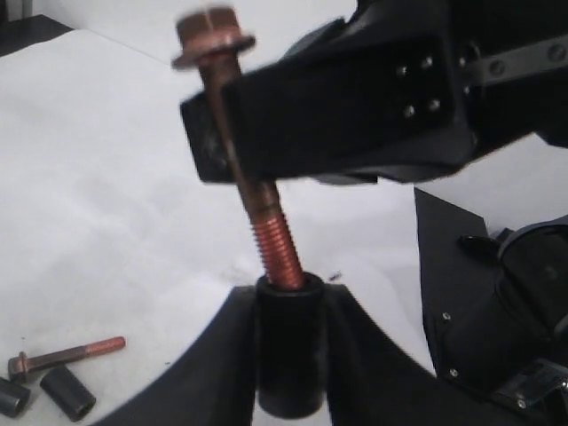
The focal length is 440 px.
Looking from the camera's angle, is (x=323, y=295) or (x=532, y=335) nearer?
(x=323, y=295)

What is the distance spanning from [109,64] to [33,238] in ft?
1.055

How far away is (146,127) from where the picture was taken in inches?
21.10

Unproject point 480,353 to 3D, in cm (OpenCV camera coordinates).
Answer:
(17.9, 14.6, 40.5)

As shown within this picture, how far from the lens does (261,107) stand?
0.368 ft

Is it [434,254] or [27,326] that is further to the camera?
[434,254]

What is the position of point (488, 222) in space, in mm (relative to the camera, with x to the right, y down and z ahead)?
(334, 46, 723)

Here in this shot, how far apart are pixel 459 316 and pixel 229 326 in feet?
1.529

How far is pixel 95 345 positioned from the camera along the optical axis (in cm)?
31.2

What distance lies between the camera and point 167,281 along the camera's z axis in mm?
388

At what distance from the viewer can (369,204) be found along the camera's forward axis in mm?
605

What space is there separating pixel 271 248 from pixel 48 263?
32.0 centimetres

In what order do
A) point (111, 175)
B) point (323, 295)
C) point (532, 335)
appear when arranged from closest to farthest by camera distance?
point (323, 295) < point (532, 335) < point (111, 175)

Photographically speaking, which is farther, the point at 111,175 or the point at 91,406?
the point at 111,175

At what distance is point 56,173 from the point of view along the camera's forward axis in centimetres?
44.2

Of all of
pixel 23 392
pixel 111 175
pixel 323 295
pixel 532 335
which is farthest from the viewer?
pixel 111 175

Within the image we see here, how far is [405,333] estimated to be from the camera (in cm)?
44.0

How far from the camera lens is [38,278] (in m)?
0.348

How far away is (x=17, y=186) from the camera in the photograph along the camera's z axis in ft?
1.351

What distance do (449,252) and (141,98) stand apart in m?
0.460

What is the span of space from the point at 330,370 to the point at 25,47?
58.9 cm

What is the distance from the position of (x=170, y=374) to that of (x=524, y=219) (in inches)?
29.44

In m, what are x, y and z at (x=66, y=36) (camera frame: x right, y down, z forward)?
(-0.300, -0.216, 0.608)
